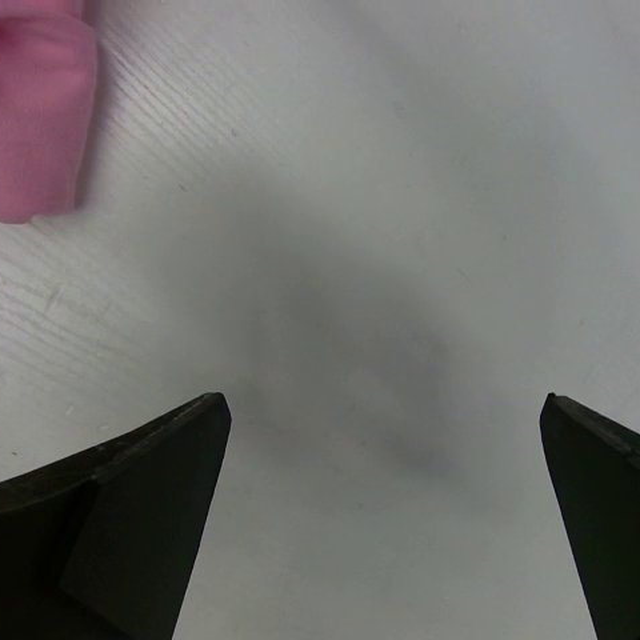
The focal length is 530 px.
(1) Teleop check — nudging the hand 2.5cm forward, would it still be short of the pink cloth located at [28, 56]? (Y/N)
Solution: Y
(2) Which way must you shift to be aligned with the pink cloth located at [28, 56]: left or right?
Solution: left
